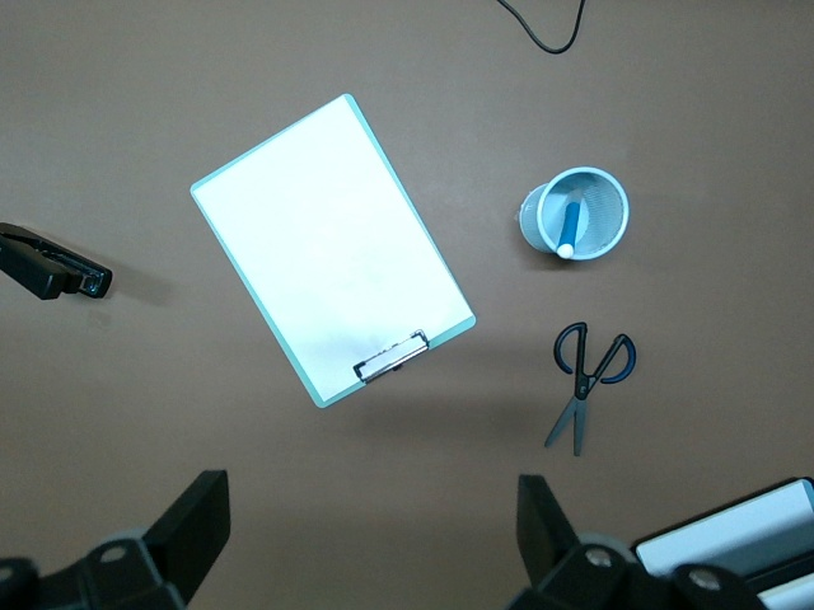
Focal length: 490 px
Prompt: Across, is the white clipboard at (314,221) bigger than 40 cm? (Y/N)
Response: N.

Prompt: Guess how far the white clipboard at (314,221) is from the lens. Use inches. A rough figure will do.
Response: Its depth is about 23 in.

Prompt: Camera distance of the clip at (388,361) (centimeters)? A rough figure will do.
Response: 59 cm from the camera.

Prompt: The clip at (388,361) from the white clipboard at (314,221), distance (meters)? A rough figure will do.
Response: 0.19 m or so.

